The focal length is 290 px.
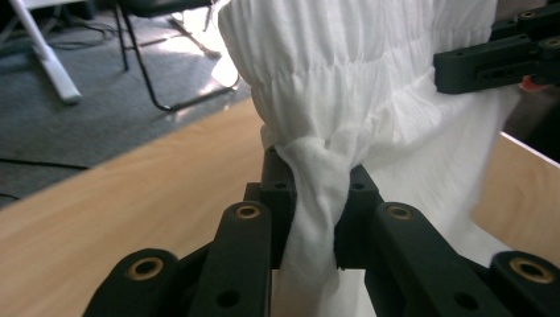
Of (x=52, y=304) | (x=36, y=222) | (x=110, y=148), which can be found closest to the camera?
(x=52, y=304)

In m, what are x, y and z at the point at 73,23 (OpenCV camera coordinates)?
(-1.174, -0.772, 1.620)

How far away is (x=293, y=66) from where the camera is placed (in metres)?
0.085

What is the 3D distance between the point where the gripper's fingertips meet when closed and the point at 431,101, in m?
0.078

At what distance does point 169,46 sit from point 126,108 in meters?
0.554

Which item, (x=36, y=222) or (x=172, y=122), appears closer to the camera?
(x=36, y=222)

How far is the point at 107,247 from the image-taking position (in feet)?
0.880

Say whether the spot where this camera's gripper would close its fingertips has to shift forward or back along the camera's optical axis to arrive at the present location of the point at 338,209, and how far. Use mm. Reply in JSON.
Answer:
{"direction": "back", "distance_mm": 33}

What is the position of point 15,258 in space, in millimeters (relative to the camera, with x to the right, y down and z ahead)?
(-236, 90, 255)

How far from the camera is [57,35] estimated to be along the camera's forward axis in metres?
1.588

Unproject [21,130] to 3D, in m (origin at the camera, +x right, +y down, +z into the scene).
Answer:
(-1.026, -0.112, 1.133)

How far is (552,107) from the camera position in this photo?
0.991m

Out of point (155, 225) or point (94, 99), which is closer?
point (155, 225)

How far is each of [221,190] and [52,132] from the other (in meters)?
1.184

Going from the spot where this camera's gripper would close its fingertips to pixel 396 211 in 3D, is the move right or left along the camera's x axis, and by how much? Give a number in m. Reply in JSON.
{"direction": "right", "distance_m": 0.019}

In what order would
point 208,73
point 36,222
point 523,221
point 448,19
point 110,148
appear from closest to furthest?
point 448,19, point 36,222, point 523,221, point 110,148, point 208,73

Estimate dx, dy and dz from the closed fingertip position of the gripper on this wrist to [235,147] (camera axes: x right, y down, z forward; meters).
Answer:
(-0.065, -0.020, 0.254)

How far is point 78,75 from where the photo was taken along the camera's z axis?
1384mm

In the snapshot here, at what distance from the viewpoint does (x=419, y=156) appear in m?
0.135

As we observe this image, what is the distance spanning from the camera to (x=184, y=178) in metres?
0.327

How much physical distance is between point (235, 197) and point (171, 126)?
100.3 cm

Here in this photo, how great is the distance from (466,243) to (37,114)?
5.035 ft

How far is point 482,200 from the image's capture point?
1.149ft

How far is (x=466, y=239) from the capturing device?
310mm

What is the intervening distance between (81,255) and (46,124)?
1208mm

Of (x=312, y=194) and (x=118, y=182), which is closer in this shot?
(x=312, y=194)

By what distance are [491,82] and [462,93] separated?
14mm
